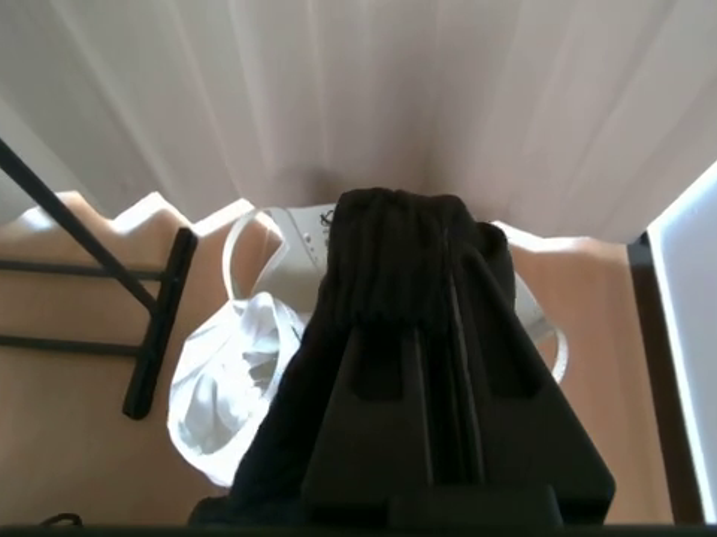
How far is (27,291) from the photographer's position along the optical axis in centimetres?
105.5

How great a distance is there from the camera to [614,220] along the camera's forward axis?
0.98 metres

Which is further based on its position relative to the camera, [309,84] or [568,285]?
[568,285]

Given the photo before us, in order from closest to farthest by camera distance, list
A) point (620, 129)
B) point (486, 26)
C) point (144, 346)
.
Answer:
point (486, 26) → point (620, 129) → point (144, 346)

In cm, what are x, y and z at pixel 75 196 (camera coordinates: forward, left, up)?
(113.8, 64.0, 16.5)

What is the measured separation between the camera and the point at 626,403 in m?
0.92

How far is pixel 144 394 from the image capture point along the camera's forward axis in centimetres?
93.4

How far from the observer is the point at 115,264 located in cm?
81.3

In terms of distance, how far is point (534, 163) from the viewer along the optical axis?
2.817ft

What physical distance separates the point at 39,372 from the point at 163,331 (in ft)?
0.80

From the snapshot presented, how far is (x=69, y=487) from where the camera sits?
87.8cm

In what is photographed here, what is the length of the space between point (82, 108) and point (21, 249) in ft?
1.35

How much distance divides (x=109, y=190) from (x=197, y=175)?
0.21 meters

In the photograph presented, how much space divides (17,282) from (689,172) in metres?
1.35

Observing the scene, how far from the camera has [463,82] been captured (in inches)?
27.93

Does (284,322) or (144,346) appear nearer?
(284,322)

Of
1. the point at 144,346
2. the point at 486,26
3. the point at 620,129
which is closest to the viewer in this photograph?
the point at 486,26

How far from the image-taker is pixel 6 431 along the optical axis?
3.036ft

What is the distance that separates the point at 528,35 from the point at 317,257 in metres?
0.45

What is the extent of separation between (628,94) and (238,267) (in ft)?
2.65

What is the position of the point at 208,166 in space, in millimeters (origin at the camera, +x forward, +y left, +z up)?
(993, 298, 205)

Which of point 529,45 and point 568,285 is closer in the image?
point 529,45

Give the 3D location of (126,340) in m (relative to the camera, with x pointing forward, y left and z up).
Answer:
(1.000, 0.463, -0.146)
